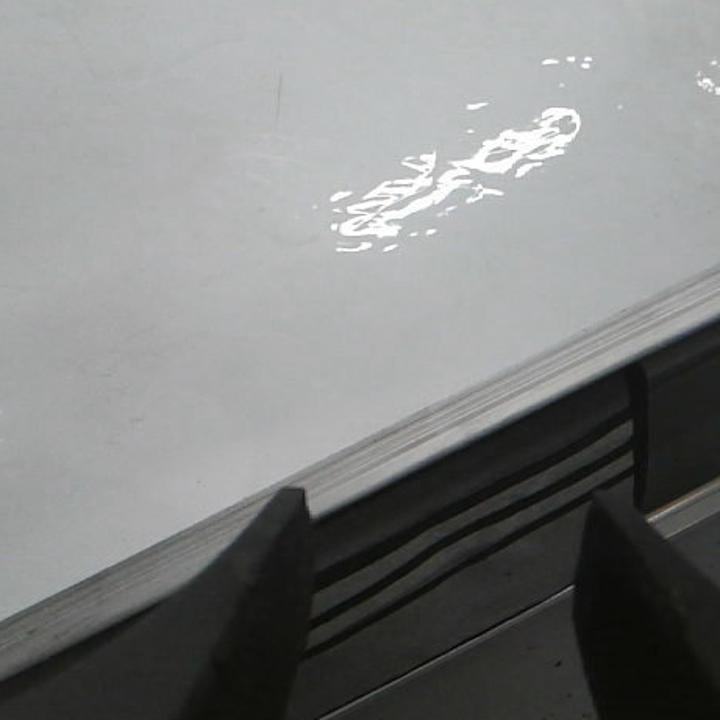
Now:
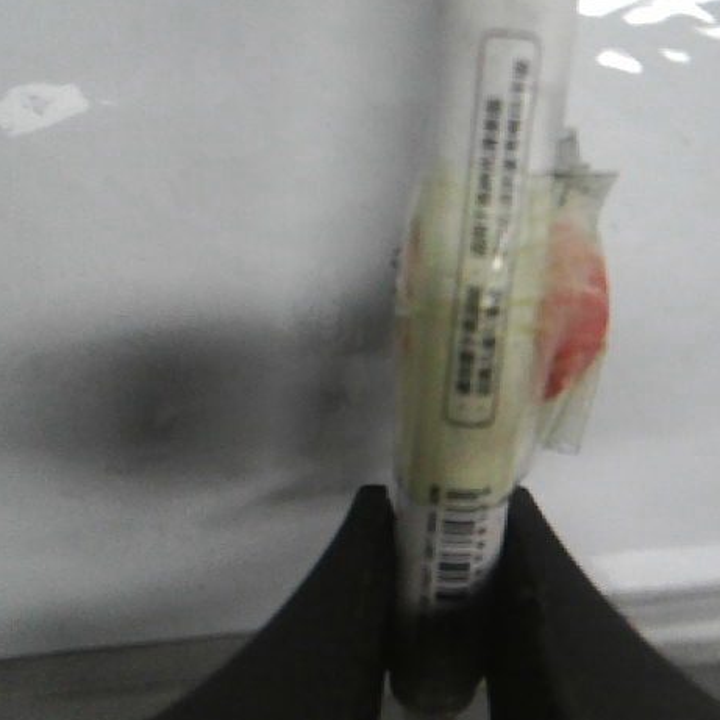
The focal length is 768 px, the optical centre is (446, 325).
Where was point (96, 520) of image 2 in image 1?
[129, 452]
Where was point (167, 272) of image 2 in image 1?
[138, 297]
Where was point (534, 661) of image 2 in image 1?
on the gripper
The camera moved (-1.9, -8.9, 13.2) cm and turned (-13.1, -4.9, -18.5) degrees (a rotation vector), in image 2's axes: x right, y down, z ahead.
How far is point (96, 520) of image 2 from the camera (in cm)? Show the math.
Match in image 1: (129, 452)
Lens distortion: small
Without the rotation = (129, 452) rotated by (13.1, 4.9, 18.5) degrees = (207, 183)
Disparity in y = 183 - 520 = -337 px
Pixels from centre = 183 - 325 = -142 px
Depth = (focal length * move down - pixels from centre * move ahead) / disparity = (768 * (-8.9) - (-142) * 13.2) / (-337) = (-6835.2 - (-1874.4)) / (-337) = -4960.8 / (-337) = 14.7 cm
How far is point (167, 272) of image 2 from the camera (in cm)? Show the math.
Match in image 1: (138, 297)
Lens distortion: small
Without the rotation = (138, 297) rotated by (13.1, 4.9, 18.5) degrees = (252, 33)
Disparity in y = 33 - 272 = -239 px
Pixels from centre = 33 - 325 = -292 px
Depth = (focal length * move down - pixels from centre * move ahead) / disparity = (768 * (-8.9) - (-292) * 13.2) / (-239) = (-6835.2 - (-3854.4)) / (-239) = -2980.8 / (-239) = 12.5 cm
